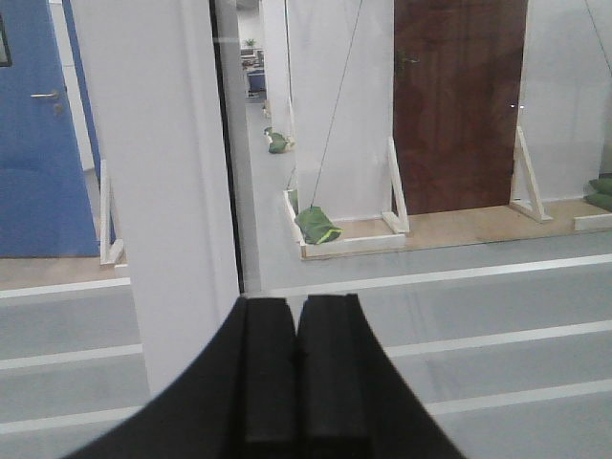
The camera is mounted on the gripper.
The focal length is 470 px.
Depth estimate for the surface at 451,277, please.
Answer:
Estimated at 15.7 in.
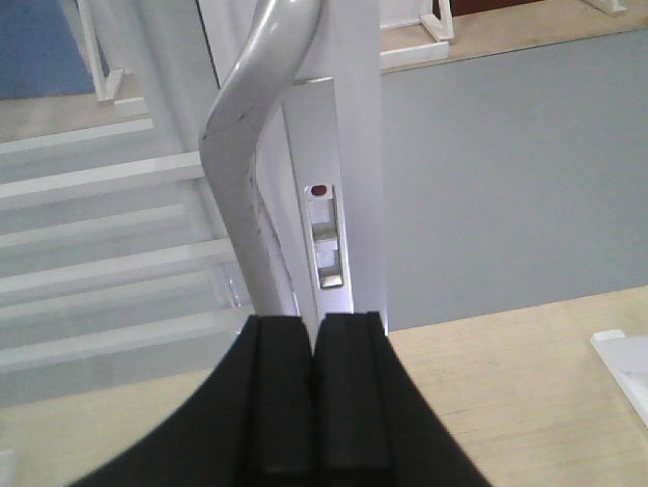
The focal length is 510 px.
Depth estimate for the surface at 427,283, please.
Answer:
Estimated at 58.0 in.
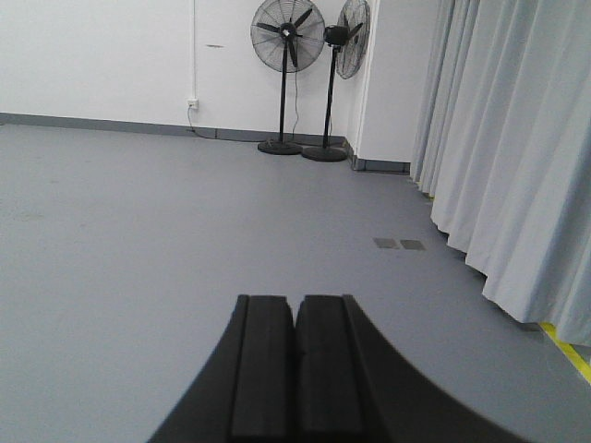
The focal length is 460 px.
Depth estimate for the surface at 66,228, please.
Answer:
Estimated at 86.9 in.
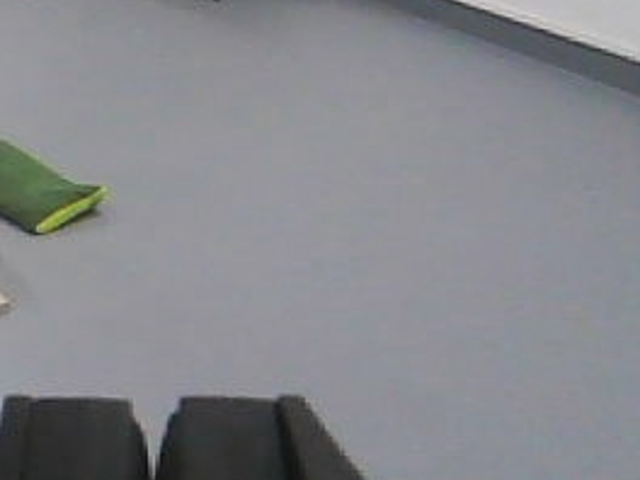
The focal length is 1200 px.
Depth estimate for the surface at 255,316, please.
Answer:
Estimated at 81.9 in.
